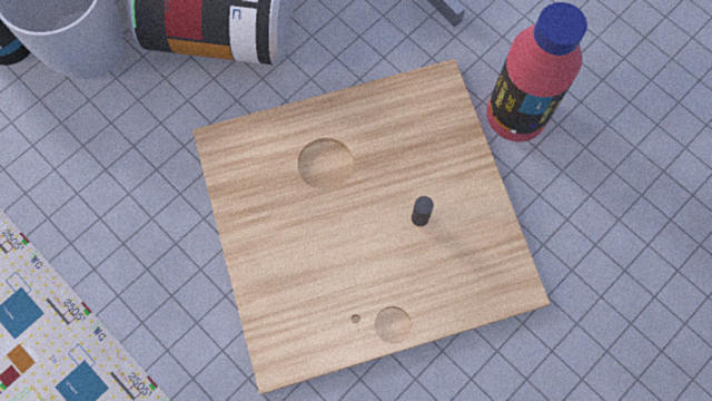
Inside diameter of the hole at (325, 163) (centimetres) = 4
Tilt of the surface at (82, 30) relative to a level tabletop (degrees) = 90
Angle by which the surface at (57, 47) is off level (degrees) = 89
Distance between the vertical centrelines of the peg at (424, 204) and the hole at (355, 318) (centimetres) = 9
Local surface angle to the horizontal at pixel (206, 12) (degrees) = 37
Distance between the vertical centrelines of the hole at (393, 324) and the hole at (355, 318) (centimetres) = 3
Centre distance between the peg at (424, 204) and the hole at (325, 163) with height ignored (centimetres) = 8
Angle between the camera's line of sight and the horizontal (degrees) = 72
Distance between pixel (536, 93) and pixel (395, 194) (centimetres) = 13
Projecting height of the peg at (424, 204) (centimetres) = 3
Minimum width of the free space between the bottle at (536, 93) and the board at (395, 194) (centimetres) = 1
